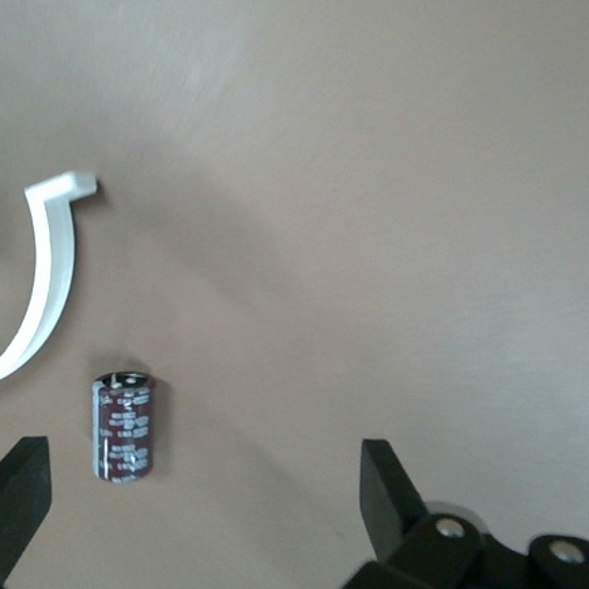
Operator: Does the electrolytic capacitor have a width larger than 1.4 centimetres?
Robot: Yes
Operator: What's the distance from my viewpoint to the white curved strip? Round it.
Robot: 25 centimetres
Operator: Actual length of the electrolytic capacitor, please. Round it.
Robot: 5 centimetres
